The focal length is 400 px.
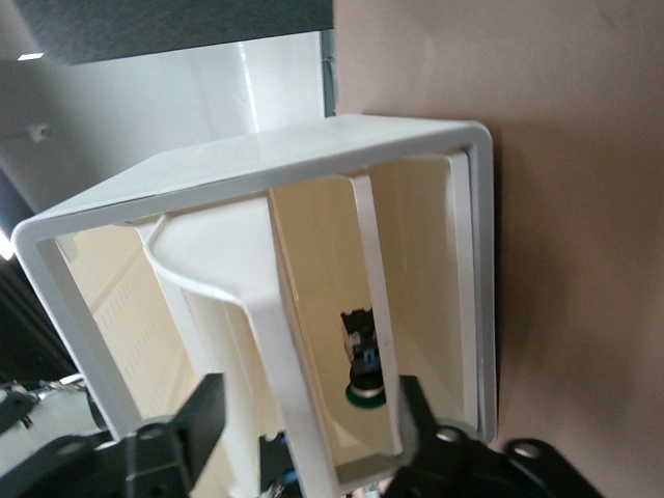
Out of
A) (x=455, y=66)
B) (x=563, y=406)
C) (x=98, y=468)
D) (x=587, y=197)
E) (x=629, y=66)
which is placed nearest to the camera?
(x=98, y=468)

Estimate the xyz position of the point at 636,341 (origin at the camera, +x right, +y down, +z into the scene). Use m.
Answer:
(0.142, 0.042, 0.187)

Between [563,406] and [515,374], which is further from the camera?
[515,374]

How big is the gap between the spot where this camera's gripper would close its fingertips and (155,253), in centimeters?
11.6

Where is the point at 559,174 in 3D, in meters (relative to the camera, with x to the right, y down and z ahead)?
(0.121, -0.042, 0.215)

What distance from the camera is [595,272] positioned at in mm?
204

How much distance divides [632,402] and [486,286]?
115 mm

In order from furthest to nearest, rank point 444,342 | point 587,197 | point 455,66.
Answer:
point 444,342 > point 455,66 > point 587,197

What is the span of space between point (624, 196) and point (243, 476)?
335mm

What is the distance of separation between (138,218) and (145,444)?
0.157 m

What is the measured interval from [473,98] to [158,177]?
0.231 meters

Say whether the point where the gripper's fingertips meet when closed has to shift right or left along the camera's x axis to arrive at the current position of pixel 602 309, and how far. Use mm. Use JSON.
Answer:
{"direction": "right", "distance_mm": 147}

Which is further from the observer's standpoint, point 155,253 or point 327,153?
point 327,153

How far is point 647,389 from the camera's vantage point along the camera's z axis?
187 mm

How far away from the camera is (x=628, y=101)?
6.60 inches

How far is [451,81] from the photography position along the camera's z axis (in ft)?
1.008

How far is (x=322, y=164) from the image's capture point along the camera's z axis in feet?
0.786

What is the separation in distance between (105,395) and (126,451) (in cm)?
18.9

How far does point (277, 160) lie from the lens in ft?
0.852

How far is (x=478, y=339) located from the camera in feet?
1.038

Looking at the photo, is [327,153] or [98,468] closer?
[98,468]

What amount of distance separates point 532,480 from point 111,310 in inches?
11.64

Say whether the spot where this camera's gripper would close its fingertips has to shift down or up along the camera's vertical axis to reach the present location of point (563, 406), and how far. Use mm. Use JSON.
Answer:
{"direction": "down", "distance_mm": 34}

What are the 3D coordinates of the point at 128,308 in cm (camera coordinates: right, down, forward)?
(-17.1, 4.5, 32.9)

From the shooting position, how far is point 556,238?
228 mm

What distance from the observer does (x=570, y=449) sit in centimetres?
25.4

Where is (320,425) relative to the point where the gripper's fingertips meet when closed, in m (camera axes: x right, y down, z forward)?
(0.002, 0.027, 0.043)
